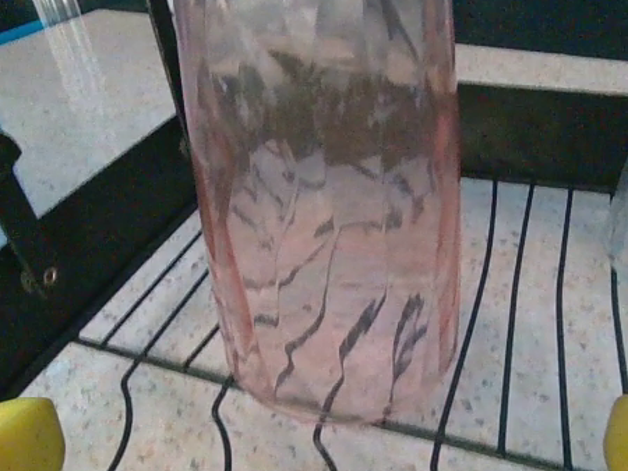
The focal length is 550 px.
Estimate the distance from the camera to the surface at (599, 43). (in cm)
42.7 cm.

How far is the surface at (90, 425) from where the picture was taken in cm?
20.5 cm.

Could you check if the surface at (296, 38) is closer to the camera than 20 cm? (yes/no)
Yes.

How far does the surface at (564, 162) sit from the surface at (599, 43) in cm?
23.6 cm.

